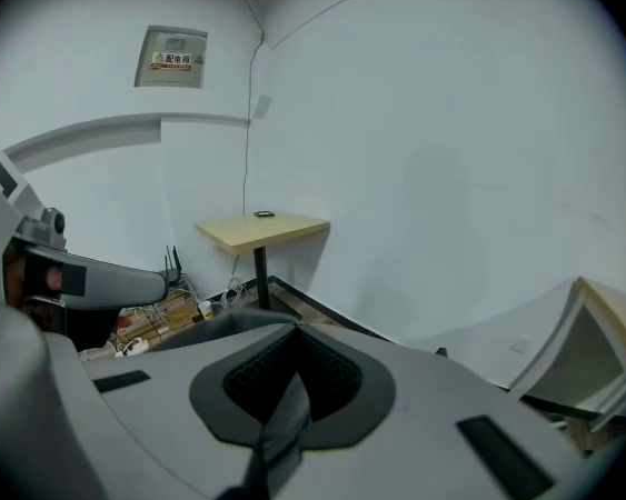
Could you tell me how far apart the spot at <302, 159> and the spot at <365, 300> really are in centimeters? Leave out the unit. 88
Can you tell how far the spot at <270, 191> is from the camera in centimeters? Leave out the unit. 116
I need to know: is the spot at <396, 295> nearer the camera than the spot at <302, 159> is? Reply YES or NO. YES.
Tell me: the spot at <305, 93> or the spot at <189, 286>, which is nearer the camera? spot at <305, 93>
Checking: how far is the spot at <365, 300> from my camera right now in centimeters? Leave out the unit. 91
